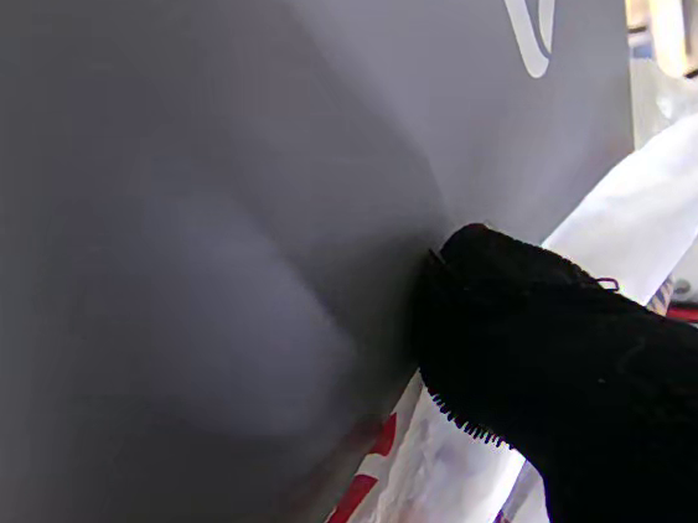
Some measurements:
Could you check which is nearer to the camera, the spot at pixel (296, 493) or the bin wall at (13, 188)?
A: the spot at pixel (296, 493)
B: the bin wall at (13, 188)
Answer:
B
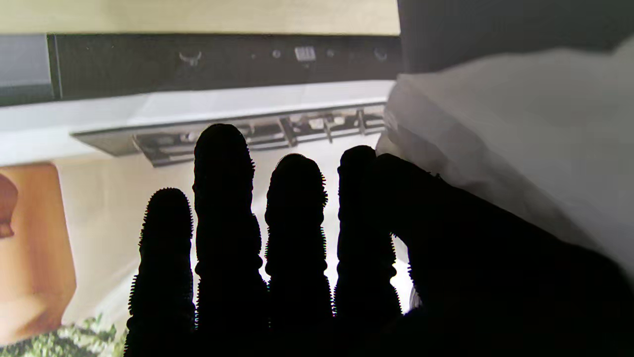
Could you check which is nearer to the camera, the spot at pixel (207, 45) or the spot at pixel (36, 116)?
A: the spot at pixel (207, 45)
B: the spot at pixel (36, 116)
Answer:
B
